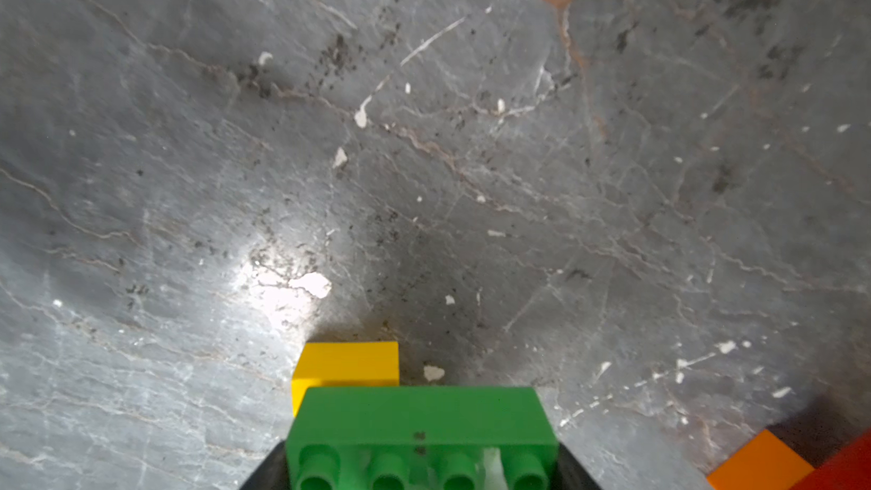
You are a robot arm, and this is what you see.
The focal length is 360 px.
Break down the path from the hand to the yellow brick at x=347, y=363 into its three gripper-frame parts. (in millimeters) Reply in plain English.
About 26 mm left, 7 mm up and 26 mm forward.
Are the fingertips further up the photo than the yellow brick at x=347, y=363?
No.
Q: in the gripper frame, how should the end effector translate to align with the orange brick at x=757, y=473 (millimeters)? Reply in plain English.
Slide 135 mm right and 51 mm down.
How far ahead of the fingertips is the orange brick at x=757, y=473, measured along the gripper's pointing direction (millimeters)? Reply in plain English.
32 mm more.
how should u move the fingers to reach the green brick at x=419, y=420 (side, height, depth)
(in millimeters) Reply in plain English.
2 mm left, 8 mm up and 5 mm forward in the gripper frame.
